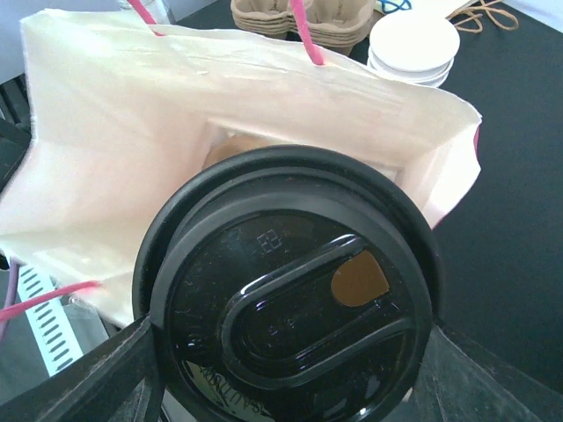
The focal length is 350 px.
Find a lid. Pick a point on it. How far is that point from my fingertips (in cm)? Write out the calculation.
Where the fingertips would meet: pixel (287, 331), depth ~ 9.6 cm
Lid: pixel (286, 268), depth ~ 8.6 cm
Forward = object depth - fingertip depth = 8.6 - 9.6 = -1.0 cm
Right of the fingertips ~ -0.1 cm
Down from the fingertips ~ -1.9 cm
Distance = sqrt(forward**2 + right**2 + down**2) = sqrt((-1.0)**2 + (-0.1)**2 + (-1.9)**2) = 2.1 cm
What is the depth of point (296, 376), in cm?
8.9
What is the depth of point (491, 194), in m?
0.419
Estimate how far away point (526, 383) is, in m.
0.059
